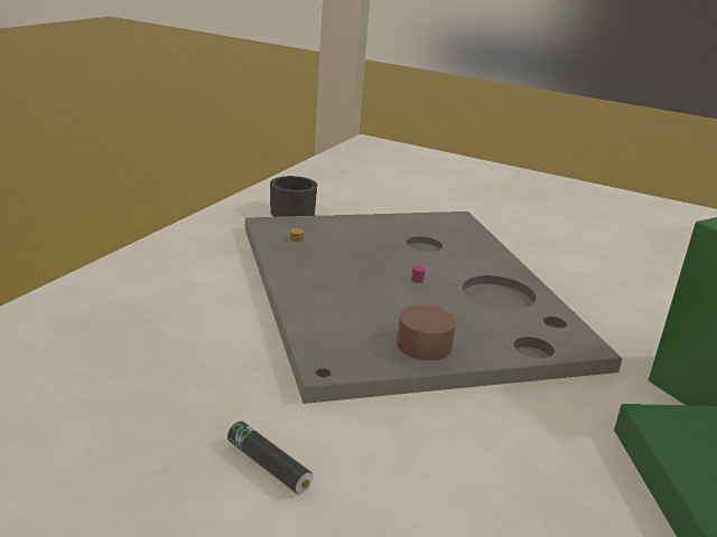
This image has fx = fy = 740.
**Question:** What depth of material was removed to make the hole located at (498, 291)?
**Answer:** Roughly 0.006 m.

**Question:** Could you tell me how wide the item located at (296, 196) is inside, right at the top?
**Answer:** Roughly 0.029 m.

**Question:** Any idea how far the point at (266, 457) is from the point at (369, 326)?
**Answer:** Roughly 0.120 m.

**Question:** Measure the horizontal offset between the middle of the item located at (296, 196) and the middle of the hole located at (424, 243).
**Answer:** Roughly 0.116 m.

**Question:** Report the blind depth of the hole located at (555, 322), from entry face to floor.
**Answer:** Roughly 0.006 m.

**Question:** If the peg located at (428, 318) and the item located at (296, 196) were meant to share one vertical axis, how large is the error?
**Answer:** Roughly 0.217 m.

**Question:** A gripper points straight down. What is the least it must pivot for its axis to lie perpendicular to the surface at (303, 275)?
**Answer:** Roughly 0°.

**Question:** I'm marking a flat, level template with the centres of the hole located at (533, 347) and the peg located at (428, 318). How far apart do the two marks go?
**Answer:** Roughly 0.061 m.

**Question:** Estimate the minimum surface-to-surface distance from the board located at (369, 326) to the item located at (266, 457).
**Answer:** Roughly 0.036 m.

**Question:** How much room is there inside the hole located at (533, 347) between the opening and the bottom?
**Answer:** Roughly 0.007 m.

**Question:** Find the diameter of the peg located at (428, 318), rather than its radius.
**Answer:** Roughly 0.030 m.

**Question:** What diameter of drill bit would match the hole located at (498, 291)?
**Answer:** Roughly 0.046 m.

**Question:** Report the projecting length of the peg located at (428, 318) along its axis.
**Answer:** Roughly 0.016 m.

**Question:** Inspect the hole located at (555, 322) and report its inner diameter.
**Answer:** Roughly 0.014 m.

